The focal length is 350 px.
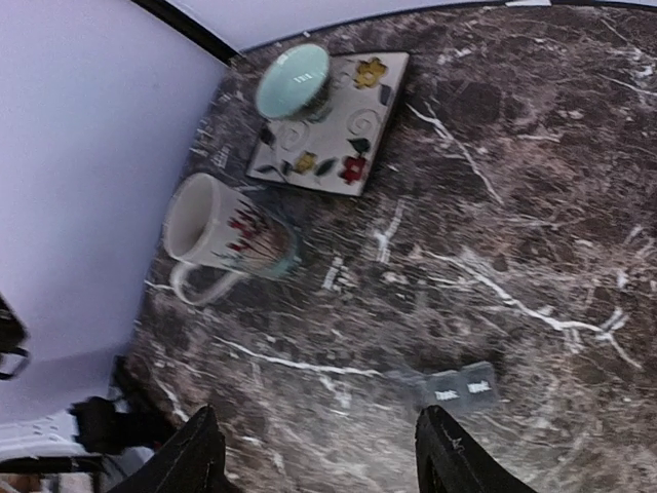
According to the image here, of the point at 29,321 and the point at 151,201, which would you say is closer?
the point at 29,321

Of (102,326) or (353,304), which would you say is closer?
(353,304)

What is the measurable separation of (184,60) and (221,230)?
54.2 centimetres

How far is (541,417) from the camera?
22.9 cm

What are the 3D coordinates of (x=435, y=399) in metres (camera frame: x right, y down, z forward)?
(0.099, 0.129, 0.269)

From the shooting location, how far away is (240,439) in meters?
0.41

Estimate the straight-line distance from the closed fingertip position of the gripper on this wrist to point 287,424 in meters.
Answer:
0.32

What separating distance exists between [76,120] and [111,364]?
500 mm

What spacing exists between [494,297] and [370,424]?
17.2cm

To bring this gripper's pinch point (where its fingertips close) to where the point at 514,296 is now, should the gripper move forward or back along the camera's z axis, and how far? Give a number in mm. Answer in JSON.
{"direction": "forward", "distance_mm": 178}

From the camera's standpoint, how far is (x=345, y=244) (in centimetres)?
39.0

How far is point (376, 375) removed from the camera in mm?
329

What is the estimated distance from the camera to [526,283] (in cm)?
26.8

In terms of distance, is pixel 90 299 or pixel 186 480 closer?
pixel 186 480

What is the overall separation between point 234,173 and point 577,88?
1.615 ft

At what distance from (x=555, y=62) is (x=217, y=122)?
573 millimetres

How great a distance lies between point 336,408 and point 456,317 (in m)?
0.16

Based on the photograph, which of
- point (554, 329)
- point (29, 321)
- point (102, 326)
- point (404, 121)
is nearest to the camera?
point (554, 329)

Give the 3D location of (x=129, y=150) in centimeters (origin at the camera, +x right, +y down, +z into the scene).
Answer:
(-37.2, -19.1, 60.7)

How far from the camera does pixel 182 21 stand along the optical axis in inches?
23.44

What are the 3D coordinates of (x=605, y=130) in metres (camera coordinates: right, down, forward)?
(0.272, -0.111, 0.245)

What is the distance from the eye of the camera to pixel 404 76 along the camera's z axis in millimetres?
382

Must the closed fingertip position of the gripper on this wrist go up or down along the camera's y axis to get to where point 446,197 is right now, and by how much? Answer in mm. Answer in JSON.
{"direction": "up", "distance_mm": 101}

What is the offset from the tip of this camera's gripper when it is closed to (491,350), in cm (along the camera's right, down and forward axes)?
(14.9, 3.8, 17.8)

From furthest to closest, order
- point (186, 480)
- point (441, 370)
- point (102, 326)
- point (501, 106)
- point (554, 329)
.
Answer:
point (102, 326) > point (501, 106) > point (441, 370) > point (554, 329) > point (186, 480)

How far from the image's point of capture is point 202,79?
69.3cm

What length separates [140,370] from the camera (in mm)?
589
